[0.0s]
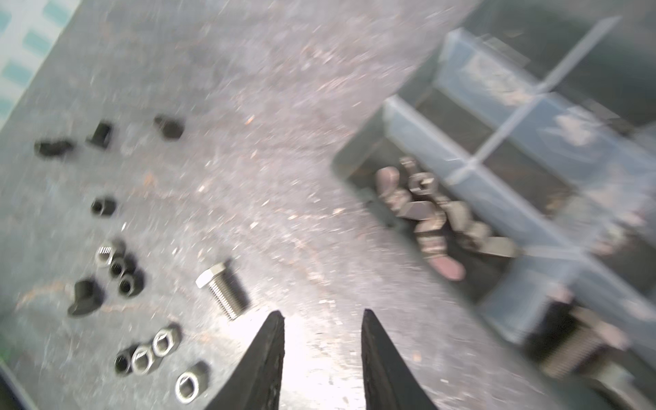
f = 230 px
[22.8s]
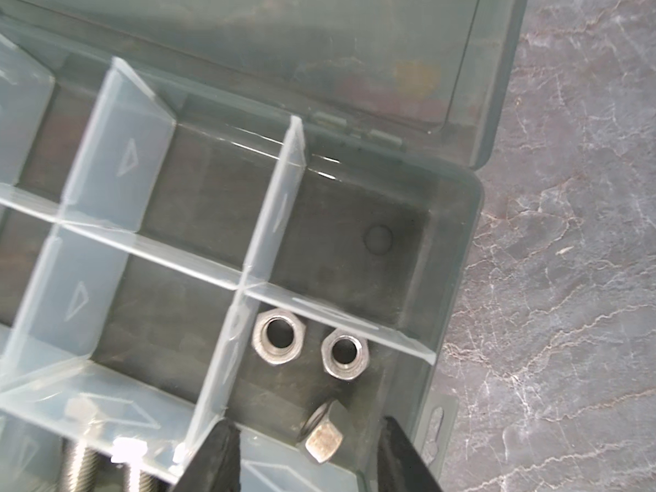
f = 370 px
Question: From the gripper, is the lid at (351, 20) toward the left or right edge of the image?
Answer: right

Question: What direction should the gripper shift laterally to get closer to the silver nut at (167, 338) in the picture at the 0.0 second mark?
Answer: left

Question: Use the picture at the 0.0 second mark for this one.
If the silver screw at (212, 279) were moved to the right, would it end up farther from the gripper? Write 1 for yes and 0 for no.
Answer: 0

